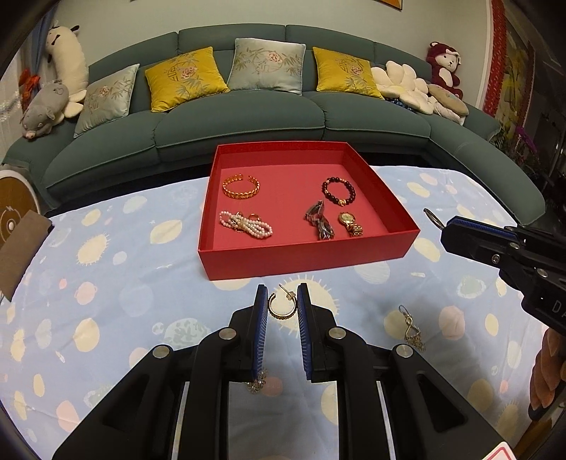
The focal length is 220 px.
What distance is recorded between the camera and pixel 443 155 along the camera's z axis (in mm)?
898

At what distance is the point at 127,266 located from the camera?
0.735 feet

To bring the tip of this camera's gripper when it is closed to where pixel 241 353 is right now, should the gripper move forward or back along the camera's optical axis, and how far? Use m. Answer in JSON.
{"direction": "back", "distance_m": 0.058}

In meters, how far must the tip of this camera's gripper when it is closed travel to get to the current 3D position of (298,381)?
0.09

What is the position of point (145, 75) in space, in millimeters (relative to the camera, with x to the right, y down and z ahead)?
(-803, -944, 810)

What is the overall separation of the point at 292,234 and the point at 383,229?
13.2 cm

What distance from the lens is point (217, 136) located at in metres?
0.74

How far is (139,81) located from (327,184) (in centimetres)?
132.7

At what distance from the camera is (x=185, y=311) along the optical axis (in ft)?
0.64

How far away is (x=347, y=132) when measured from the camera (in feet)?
2.82

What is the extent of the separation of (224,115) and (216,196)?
0.62 m

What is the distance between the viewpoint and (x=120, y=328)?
0.17m

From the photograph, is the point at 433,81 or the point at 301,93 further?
the point at 433,81

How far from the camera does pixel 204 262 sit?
19.6cm

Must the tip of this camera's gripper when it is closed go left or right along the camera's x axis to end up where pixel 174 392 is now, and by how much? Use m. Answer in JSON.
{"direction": "left", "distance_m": 0.038}

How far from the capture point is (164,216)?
28.8cm

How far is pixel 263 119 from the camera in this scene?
2.503 feet

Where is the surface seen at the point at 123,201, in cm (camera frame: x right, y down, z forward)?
(-28.8, -6.6, 31.1)

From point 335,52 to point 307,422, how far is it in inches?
63.83

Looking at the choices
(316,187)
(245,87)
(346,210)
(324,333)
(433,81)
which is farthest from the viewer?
(433,81)

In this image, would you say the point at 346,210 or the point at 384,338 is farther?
the point at 346,210

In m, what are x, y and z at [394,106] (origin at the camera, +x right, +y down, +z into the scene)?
(0.622, -0.742, 0.962)

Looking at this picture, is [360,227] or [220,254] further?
[360,227]

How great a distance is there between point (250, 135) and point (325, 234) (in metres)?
0.67

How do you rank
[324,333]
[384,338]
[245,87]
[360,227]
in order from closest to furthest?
[324,333] < [384,338] < [360,227] < [245,87]

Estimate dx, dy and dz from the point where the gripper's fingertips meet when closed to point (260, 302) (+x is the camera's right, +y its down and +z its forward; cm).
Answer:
(-1.1, -0.4, -2.8)

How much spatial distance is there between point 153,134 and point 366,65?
4.384ft
